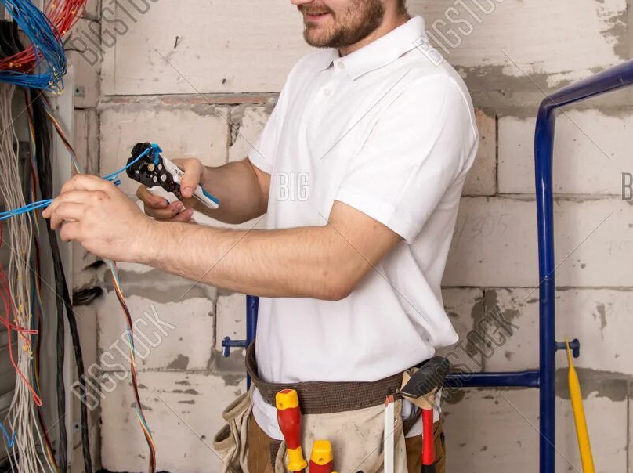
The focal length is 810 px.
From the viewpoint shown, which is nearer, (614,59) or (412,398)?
(412,398)

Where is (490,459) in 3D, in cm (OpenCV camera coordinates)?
(45, 58, 203)

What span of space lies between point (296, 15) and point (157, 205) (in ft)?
2.44

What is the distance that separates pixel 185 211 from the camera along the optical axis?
1.54 m

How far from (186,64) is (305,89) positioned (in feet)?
1.85

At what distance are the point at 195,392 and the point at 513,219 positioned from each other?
93 cm

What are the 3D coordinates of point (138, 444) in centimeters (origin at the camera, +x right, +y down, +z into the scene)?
(-47, 55, 212)

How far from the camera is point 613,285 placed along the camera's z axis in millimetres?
2012

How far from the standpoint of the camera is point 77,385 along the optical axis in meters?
1.98

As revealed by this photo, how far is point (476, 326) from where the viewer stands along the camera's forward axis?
2.02m

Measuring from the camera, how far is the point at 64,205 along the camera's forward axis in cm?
126

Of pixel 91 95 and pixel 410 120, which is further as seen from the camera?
pixel 91 95

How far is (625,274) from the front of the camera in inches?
79.1

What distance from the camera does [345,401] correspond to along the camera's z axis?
1.41m

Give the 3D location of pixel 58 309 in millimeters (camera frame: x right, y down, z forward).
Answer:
(-586, 168, 1854)

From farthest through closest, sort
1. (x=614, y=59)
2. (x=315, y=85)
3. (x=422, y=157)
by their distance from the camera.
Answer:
1. (x=614, y=59)
2. (x=315, y=85)
3. (x=422, y=157)

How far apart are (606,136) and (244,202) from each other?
37.2 inches

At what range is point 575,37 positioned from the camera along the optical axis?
2008 mm

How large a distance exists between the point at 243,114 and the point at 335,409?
911mm

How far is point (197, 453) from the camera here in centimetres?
209

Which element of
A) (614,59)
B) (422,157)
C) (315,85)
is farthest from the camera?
(614,59)

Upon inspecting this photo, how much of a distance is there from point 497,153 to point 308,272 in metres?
0.94

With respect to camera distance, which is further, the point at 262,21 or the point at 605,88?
the point at 262,21
